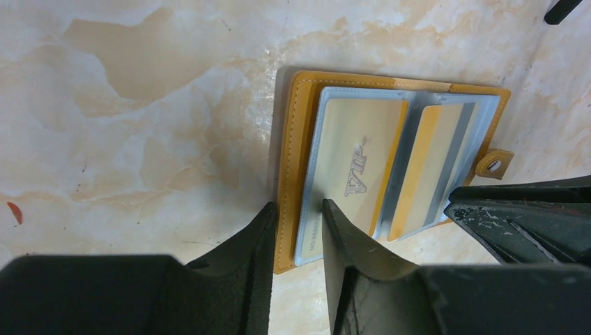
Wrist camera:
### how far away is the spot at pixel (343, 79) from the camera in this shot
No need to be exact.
It's roughly 14 cm from the lens.

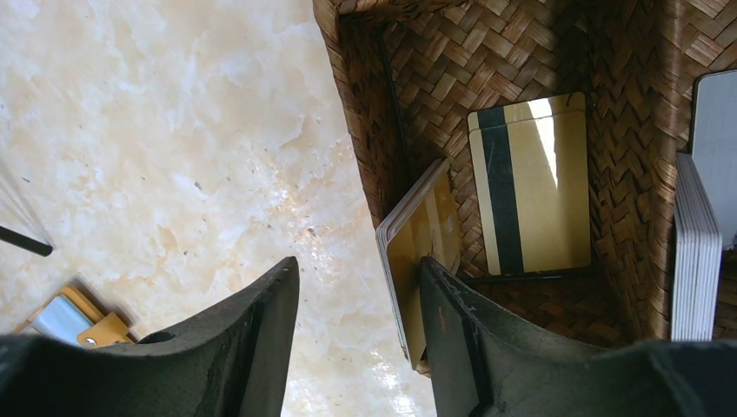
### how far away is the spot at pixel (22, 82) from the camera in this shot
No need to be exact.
It's roughly 26 cm from the lens.

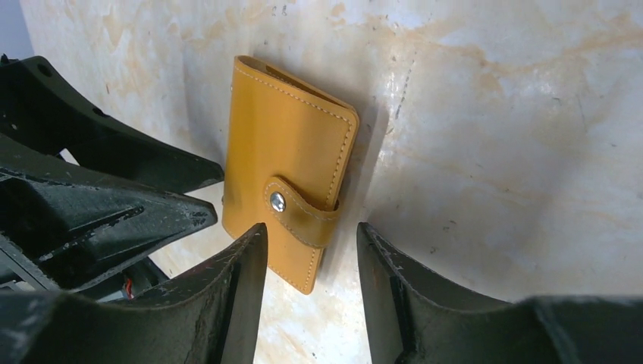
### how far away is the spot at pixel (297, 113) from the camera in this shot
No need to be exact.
It's roughly 14 cm from the lens.

